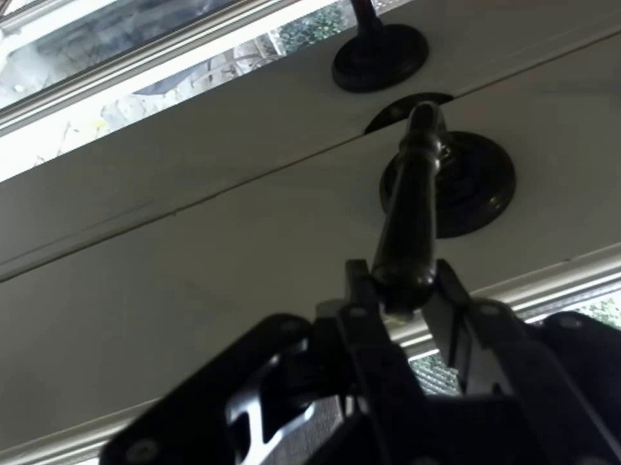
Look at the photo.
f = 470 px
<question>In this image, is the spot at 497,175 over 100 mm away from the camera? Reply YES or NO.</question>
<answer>YES</answer>
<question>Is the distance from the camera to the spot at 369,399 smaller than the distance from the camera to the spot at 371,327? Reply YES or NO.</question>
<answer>YES</answer>
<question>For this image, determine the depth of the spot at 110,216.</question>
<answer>That's 333 mm.</answer>
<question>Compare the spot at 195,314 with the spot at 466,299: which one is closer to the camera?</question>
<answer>Should be the spot at 466,299.</answer>
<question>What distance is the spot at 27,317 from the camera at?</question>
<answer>Close to 302 mm.</answer>
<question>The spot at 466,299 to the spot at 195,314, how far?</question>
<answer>It's about 164 mm.</answer>
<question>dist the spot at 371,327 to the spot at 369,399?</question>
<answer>Just about 34 mm.</answer>
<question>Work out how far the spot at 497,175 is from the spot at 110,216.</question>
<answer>Best guess: 253 mm.</answer>
